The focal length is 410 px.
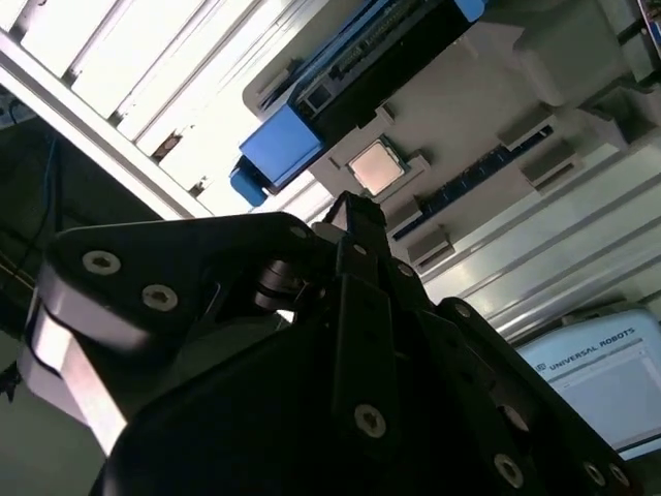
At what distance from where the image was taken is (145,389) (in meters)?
0.071

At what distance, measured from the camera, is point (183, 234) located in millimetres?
95

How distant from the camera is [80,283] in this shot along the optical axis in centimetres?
7.1

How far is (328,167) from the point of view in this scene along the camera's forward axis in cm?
31.8

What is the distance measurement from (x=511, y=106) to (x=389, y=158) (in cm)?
9.4

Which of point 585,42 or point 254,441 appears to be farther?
point 585,42

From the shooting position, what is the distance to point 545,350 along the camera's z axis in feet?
1.260

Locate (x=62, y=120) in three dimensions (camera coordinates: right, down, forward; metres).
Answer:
(-0.205, -0.097, 0.313)

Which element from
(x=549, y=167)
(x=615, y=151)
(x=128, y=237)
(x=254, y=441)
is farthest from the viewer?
(x=615, y=151)

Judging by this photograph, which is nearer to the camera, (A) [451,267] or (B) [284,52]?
(B) [284,52]

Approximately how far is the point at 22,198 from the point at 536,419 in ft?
4.889

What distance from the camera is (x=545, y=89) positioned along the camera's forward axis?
160 millimetres

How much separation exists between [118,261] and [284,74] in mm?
237

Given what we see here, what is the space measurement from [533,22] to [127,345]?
0.183 metres

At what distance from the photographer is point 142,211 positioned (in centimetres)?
125.1

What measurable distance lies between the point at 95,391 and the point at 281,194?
28.2cm

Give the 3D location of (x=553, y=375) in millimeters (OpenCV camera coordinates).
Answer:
(221, 128, 400)

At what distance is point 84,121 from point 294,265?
290 mm

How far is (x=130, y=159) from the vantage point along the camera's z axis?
33.0 centimetres

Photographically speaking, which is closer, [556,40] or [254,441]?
[254,441]

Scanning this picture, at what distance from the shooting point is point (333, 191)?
1.090ft

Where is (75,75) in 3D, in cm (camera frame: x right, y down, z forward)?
(-18.7, -12.6, 30.0)

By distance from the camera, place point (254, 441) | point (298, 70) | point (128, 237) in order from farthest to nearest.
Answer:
point (298, 70), point (128, 237), point (254, 441)
